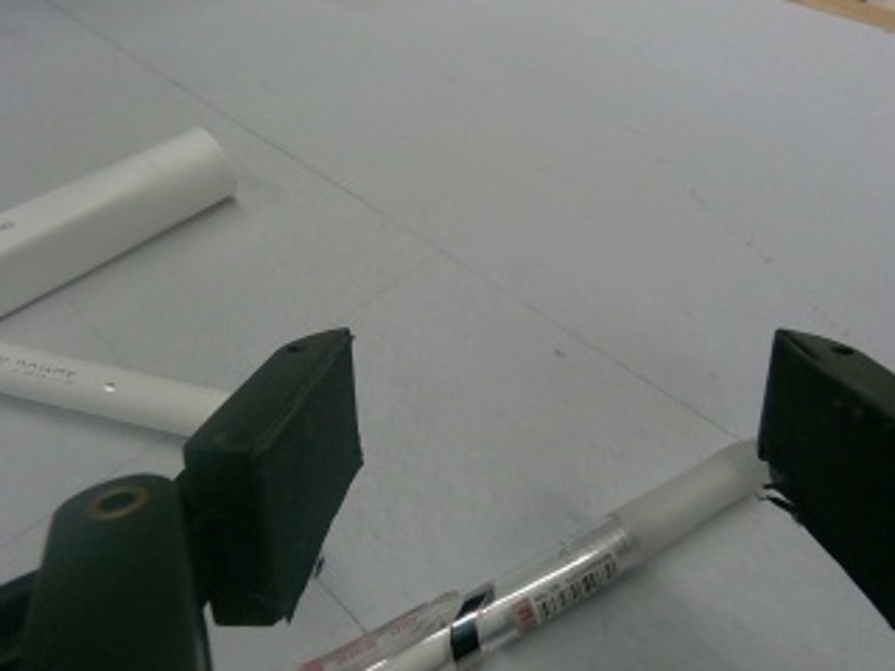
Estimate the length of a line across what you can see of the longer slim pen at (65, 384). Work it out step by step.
Actual span ≈ 1.1 cm
Edge pixels: (61, 406), (71, 360)
Span in the image = √((71 − 61)² + (406 − 360)²) = 47 px
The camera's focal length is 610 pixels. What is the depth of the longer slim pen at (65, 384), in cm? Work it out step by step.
Depth = focal length × actual span / span in the image = 610 × 1.1 / 47 = 14.3 cm
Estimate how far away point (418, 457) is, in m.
0.150
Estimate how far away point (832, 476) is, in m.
0.081
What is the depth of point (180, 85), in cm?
27.0
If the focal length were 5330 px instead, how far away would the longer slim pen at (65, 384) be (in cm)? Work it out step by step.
Depth = focal length × actual span / span in the image = 5330 × 1.1 / 47 = 124.7 cm
